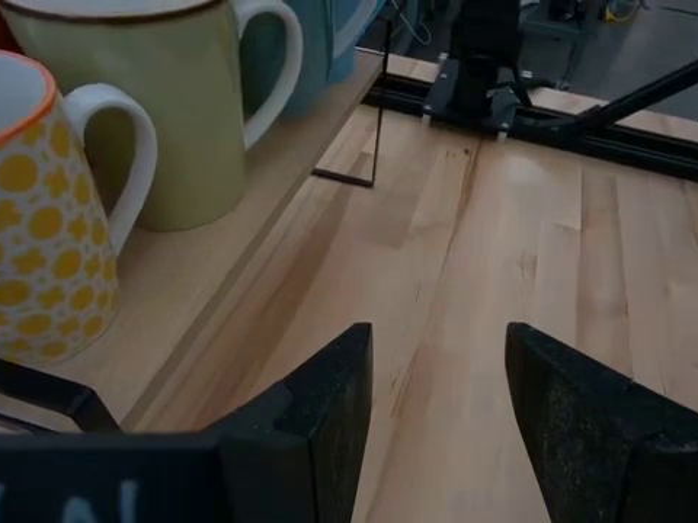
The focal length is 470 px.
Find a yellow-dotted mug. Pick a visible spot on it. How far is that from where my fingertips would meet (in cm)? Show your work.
Where the fingertips would meet: pixel (447, 348), depth ~ 11.0 cm
Yellow-dotted mug: pixel (29, 241), depth ~ 15.8 cm
Forward = object depth - fingertip depth = 15.8 - 11.0 = 4.8 cm
Right of the fingertips ~ -13.7 cm
Down from the fingertips ~ -2.7 cm
Straight-line distance = sqrt(forward**2 + right**2 + down**2) = sqrt(4.8**2 + (-13.7)**2 + (-2.7)**2) = 14.8 cm
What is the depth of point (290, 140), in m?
0.337
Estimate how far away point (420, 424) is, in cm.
35.6
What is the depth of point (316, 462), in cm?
6.1
